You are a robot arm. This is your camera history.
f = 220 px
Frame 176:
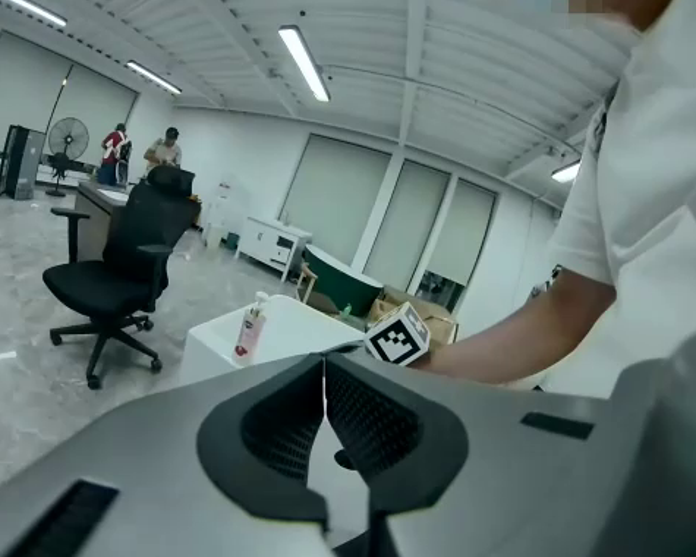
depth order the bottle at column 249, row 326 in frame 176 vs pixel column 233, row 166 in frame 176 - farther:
pixel column 233, row 166 in frame 176
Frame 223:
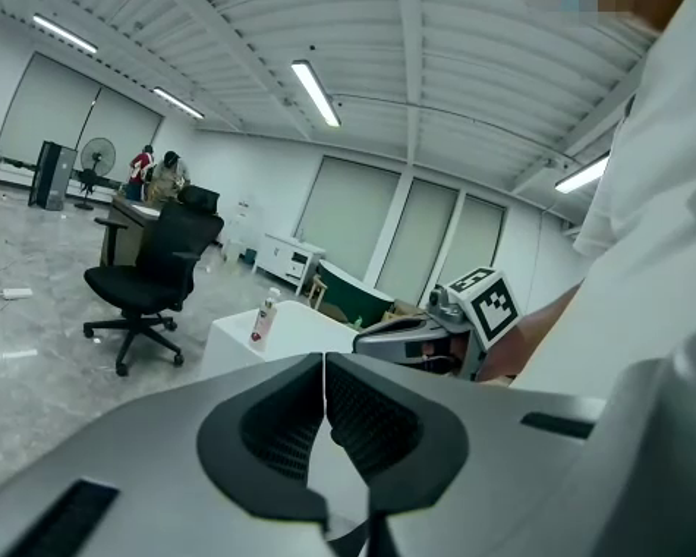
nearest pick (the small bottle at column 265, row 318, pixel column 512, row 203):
the small bottle at column 265, row 318
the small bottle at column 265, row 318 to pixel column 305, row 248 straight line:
273 cm
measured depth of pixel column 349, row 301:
303 cm
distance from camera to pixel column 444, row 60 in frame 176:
141 cm
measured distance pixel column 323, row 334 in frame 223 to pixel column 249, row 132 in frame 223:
476 cm
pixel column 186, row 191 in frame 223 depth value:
130 cm
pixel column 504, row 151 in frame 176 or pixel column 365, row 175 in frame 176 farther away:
pixel column 365, row 175 in frame 176
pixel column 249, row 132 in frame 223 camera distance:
386 cm
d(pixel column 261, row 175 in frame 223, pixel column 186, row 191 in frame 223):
314 cm
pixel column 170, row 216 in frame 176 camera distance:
103 cm
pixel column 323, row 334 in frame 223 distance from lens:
123 cm
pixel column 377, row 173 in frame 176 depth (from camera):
336 cm
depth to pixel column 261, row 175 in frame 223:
400 cm
